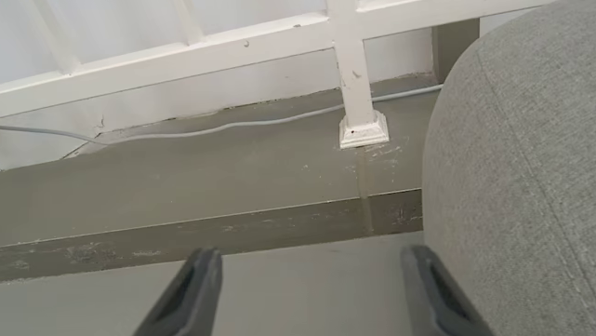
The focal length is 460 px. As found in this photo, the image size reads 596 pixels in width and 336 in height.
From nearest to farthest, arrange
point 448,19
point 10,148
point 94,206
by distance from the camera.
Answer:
point 448,19 → point 94,206 → point 10,148

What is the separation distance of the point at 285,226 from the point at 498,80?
1.309 feet

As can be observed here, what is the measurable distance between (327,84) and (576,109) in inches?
27.01

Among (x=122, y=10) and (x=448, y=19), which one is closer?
(x=448, y=19)

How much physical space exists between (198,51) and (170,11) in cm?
27.1

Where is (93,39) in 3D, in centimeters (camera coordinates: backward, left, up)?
(-88.1, 38.5, 23.9)

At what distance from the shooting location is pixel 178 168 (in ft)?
2.456

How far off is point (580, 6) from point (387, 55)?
58.6 cm

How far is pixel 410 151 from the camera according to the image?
2.070ft

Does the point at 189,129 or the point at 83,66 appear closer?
the point at 83,66

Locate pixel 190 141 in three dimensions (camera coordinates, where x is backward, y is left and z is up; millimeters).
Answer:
(-811, 190, 44)

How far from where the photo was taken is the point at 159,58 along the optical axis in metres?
0.629

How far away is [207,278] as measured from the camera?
0.300 feet

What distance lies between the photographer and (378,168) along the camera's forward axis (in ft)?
2.030

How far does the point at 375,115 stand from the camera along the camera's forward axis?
671 millimetres

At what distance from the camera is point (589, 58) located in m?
0.221

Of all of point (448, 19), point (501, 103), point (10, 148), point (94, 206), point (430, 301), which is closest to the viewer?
point (430, 301)

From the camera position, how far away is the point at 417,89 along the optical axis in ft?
2.518

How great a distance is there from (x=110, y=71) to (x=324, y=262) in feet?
1.293

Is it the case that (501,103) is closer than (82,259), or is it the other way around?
(501,103)

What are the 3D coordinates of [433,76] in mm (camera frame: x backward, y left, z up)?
(-819, -235, 156)

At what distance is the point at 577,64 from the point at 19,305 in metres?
0.766

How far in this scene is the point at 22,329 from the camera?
0.627 meters
